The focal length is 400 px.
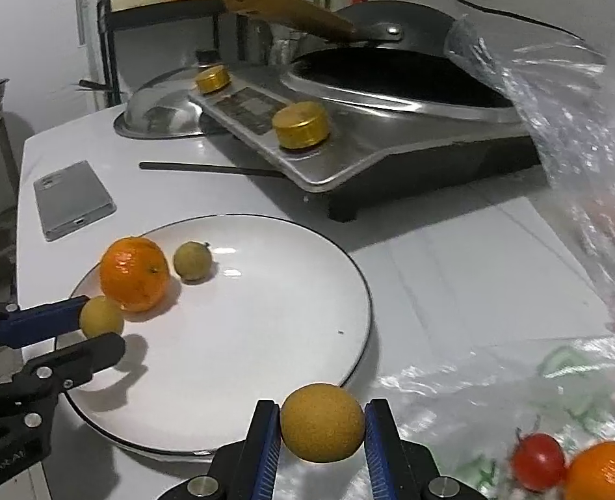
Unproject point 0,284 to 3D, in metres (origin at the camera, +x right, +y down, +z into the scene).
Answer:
(-1.289, 0.091, 1.323)

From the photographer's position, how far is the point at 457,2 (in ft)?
1.880

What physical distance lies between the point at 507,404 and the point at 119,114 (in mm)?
741

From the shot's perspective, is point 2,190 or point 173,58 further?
point 2,190

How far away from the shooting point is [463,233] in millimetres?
322

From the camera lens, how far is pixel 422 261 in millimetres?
290

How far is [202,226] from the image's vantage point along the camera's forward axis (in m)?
0.275

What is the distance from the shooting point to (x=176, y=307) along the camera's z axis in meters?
0.239

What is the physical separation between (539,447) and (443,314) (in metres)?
0.114

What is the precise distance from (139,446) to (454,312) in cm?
20.2

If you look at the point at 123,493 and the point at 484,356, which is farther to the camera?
the point at 484,356

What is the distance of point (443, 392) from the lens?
18.2 centimetres

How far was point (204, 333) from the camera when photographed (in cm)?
22.4

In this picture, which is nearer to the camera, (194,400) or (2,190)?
(194,400)

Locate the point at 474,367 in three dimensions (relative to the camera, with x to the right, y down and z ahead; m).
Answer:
(0.087, 0.059, 0.189)

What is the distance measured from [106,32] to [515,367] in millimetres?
1011

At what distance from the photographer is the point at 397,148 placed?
26.4 centimetres

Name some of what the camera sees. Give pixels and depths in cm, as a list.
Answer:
- round yellow fruit (322, 422): 10.4 cm
